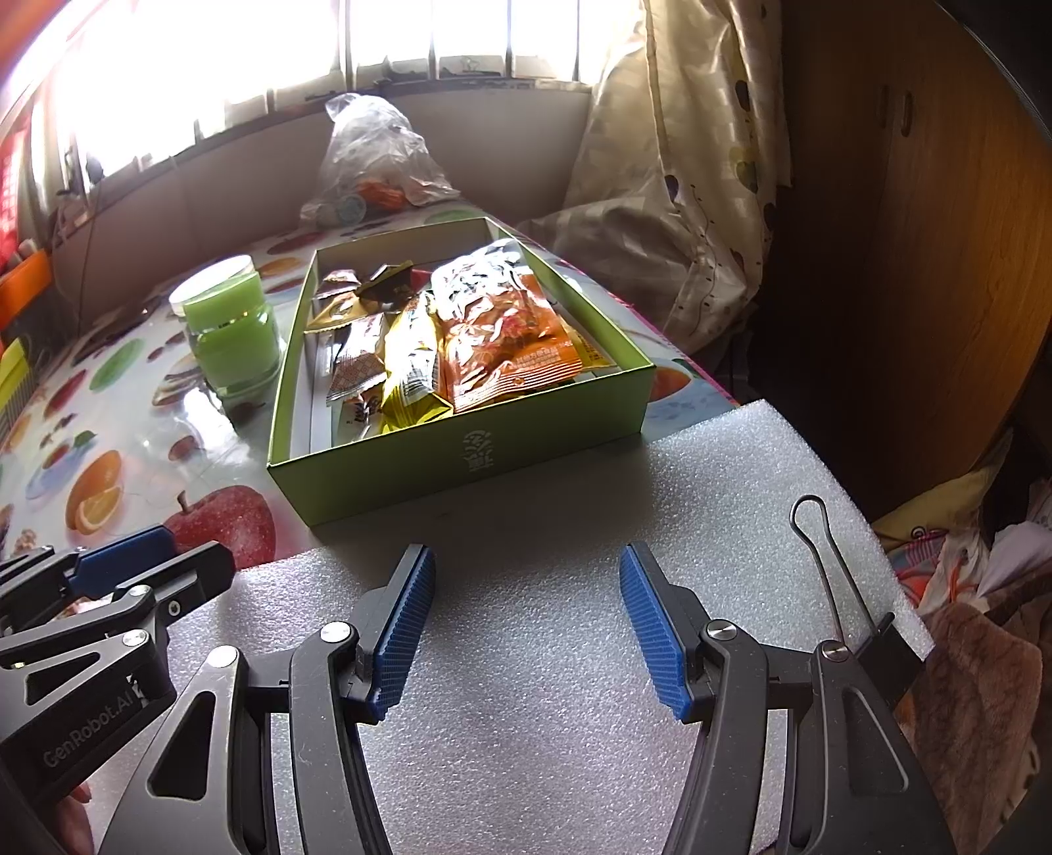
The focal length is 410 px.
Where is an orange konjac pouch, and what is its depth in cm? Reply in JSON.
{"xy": [509, 342], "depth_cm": 16.5}
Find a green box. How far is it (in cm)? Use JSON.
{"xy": [381, 470], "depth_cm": 13.5}
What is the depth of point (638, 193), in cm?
58.7
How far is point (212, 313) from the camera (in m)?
0.162
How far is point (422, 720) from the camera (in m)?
0.092
